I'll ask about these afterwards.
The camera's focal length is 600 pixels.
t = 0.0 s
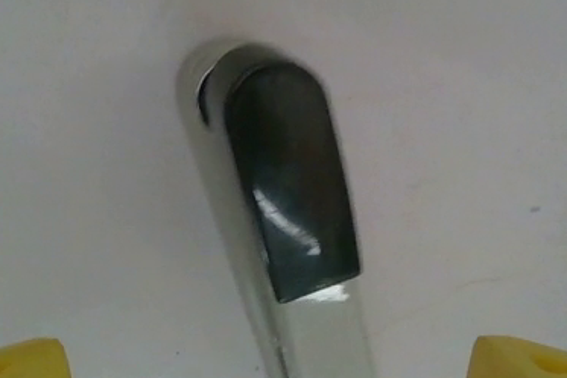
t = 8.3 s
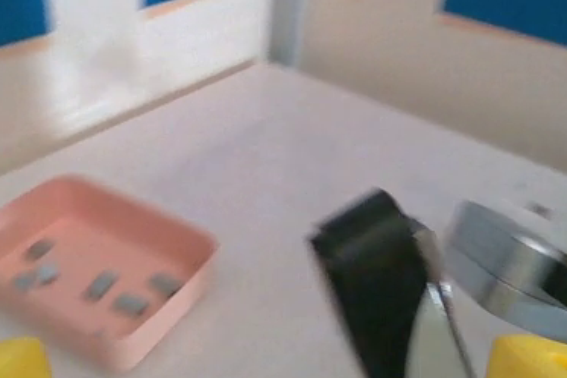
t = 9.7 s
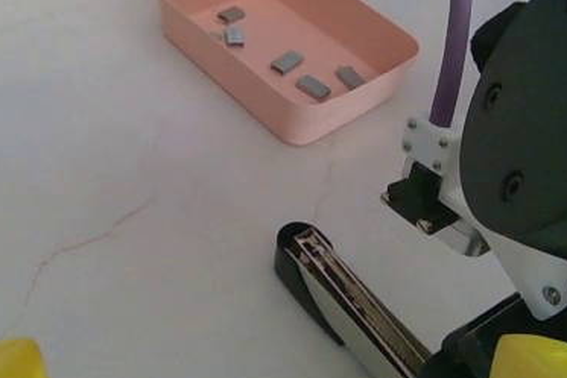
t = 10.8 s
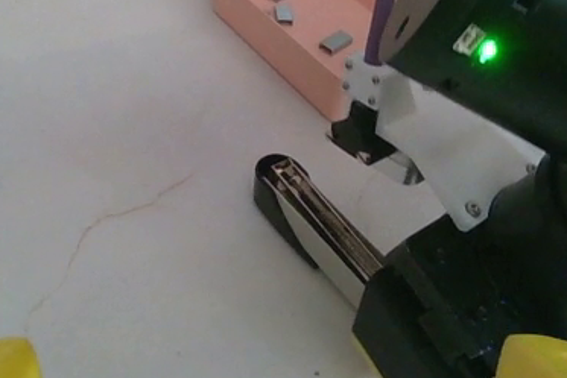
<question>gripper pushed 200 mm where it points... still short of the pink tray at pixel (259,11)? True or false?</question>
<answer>true</answer>
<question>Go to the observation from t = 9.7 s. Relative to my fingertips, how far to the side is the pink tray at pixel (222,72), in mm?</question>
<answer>30 mm to the left</answer>
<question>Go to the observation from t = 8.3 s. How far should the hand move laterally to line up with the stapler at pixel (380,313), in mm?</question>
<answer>29 mm to the right</answer>
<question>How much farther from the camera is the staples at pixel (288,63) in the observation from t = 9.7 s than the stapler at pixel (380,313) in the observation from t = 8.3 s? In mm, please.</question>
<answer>314 mm</answer>
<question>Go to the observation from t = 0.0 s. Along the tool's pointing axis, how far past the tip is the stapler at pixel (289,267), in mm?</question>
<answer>58 mm</answer>
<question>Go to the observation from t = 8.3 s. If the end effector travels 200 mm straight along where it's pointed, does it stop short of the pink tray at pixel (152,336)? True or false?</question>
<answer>true</answer>
